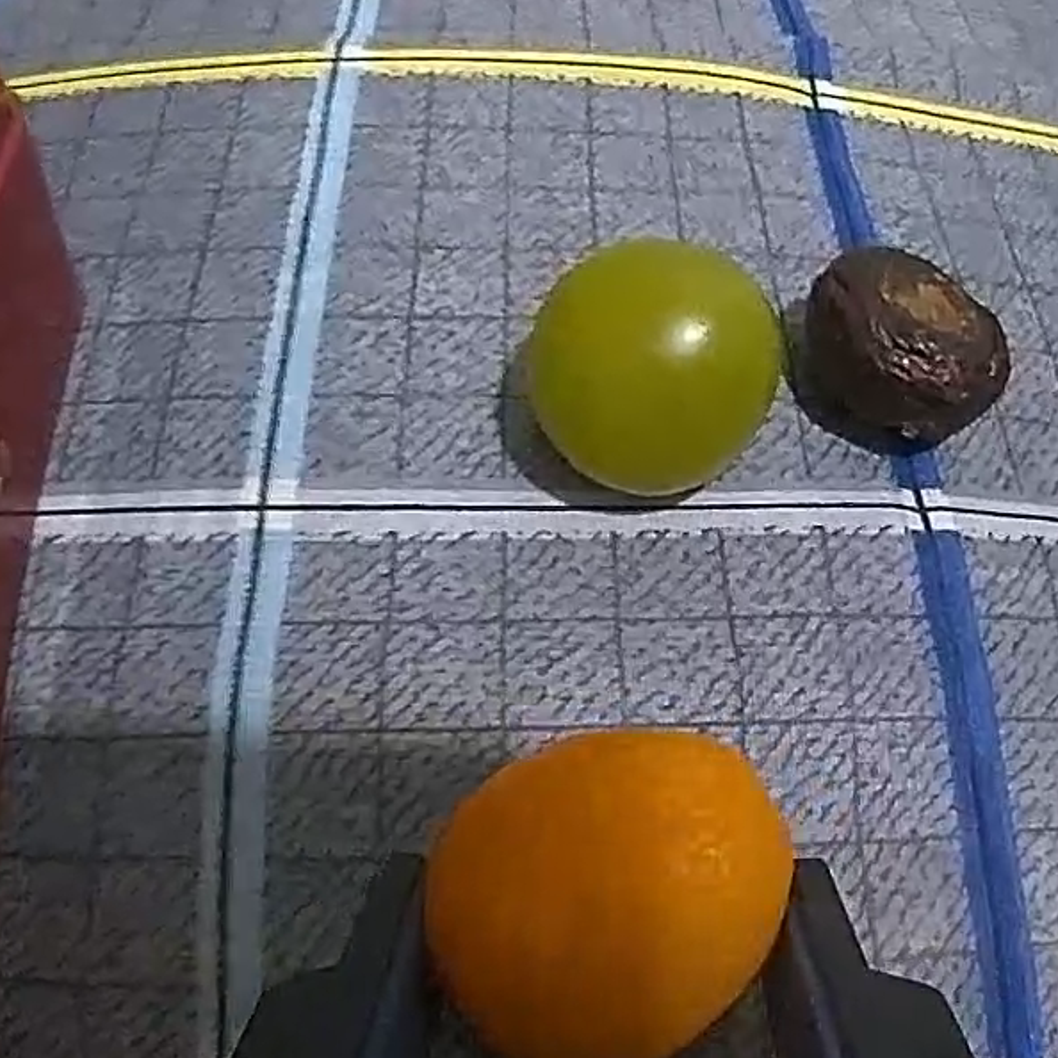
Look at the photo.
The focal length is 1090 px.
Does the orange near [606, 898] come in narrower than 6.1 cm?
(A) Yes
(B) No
A
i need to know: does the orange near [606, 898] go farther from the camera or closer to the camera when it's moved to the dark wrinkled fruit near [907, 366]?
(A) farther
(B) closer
A
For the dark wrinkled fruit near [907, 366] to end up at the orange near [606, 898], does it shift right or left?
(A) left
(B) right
A
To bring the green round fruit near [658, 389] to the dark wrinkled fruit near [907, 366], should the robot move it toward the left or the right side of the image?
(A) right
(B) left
A
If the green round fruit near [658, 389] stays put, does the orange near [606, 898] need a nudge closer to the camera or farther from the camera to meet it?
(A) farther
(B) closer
A
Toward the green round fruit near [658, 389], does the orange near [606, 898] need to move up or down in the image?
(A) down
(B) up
B
